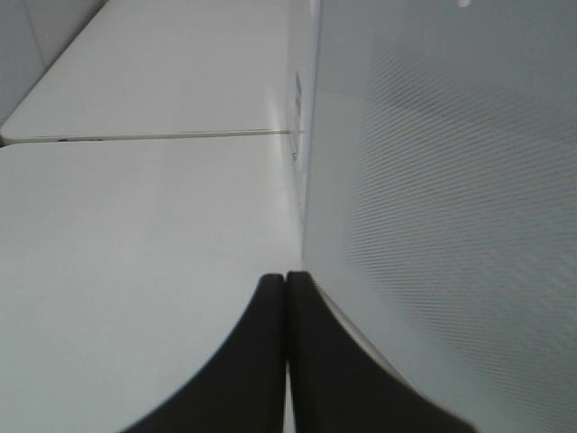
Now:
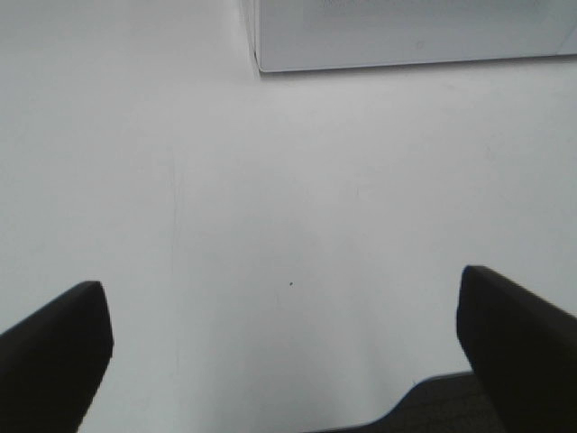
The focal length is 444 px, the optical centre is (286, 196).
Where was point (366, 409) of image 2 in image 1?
out of view
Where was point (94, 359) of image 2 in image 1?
on the gripper
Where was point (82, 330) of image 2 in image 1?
on the gripper
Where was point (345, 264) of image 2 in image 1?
out of view
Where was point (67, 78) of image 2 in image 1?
[56, 283]
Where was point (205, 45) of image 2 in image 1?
[241, 237]
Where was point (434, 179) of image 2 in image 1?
out of view
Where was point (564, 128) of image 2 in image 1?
out of view
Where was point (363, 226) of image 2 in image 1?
out of view
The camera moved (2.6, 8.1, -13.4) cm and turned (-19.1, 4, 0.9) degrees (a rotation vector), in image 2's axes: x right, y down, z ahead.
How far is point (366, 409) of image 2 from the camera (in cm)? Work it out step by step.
In image 1: out of view, so can't triangulate
Depth by eye ~ 32.7 cm
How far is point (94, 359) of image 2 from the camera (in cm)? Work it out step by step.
In image 1: it moves with the camera, so can't triangulate
Depth by eye ~ 11.1 cm
